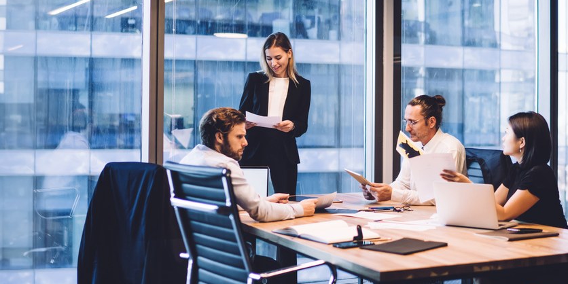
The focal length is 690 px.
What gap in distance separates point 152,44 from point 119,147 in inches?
27.3

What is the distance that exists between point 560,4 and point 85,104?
392cm

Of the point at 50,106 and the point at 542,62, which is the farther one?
the point at 542,62

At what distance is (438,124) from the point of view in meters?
3.80

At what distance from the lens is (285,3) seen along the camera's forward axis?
15.6 feet

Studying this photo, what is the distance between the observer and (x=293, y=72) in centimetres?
419

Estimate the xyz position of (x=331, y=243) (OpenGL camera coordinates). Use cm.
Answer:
(17, -36, -242)

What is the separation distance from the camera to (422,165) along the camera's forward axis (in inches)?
127

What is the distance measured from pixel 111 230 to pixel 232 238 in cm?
95

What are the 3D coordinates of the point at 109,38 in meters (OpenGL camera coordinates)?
(-1.08, 0.64, -4.39)

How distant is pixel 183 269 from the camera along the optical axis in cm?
290

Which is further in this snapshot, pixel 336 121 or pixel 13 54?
pixel 336 121

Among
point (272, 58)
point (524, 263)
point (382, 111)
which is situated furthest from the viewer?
point (382, 111)

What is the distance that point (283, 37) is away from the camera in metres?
4.09

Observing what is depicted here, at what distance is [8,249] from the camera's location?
4.21 metres

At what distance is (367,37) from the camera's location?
500 centimetres

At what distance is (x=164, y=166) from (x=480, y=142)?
3.50 metres

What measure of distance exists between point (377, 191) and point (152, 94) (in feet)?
5.02

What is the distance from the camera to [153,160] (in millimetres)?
4283

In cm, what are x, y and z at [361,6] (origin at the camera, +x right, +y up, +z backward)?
(56, 98, -501)

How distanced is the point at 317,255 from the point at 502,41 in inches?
152

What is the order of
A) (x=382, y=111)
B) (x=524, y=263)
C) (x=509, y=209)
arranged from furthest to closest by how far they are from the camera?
(x=382, y=111)
(x=509, y=209)
(x=524, y=263)

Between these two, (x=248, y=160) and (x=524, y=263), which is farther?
(x=248, y=160)
